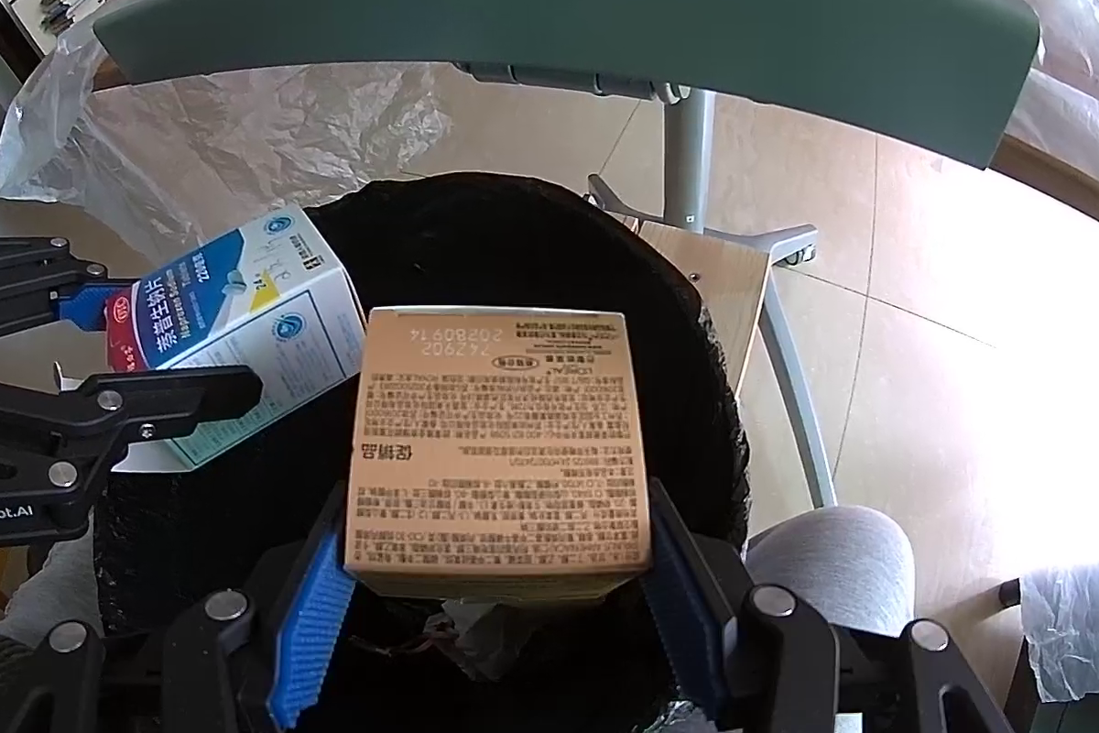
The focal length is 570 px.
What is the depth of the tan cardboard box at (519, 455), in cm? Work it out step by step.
Actual span ≈ 5.6 cm
Opposite edges: (353, 451), (643, 459)
Apparent span = √((643 − 353)² + (459 − 451)²) = 290 px
Depth = focal length × actual span ÷ apparent span = 570 × 5.6 ÷ 290 = 11.0 cm
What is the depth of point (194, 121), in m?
0.442
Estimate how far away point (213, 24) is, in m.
0.140
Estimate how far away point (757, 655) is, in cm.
6.8
